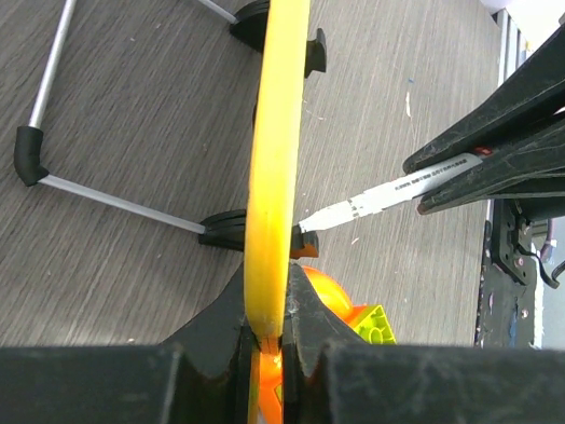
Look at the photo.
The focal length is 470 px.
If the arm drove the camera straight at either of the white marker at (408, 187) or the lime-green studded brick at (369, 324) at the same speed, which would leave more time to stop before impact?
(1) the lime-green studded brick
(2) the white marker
(1)

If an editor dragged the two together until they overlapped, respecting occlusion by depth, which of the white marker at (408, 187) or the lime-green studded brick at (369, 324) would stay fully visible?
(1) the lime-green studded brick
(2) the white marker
(2)

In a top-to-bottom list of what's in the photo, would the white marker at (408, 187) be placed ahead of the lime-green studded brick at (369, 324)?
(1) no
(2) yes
(2)

